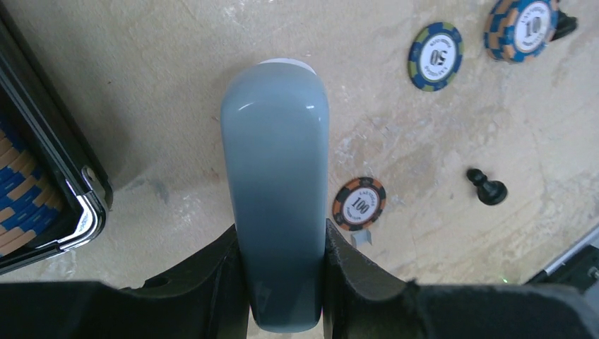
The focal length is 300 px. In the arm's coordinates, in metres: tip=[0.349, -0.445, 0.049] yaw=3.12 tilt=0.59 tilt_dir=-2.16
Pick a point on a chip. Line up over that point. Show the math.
Chip: at (358, 204)
Going straight down, the gripper lands at: (270, 193)
Offset right in the image ~ 0.059 m
Offset up in the image ~ -0.016 m
Image right, in the arm's axes = (cos(yaw), sin(yaw)) = (cos(3.12), sin(3.12)) = (-1.000, 0.022)
Image up, in the arm's axes = (-sin(yaw), cos(yaw)) = (-0.022, -1.000)
Move = offset right * image right + offset up * image up = 0.059 * (-1.000, 0.022) + (-0.016) * (-0.022, -1.000) = (-0.059, 0.017) m
New position = tip + move = (0.349, -0.445) + (-0.059, 0.017) = (0.290, -0.428) m
Distance to move = sqrt((-0.059)**2 + 0.017**2) = 0.061 m
Lined up before the move (within 0.02 m)? 0.061 >= 0.02, so no
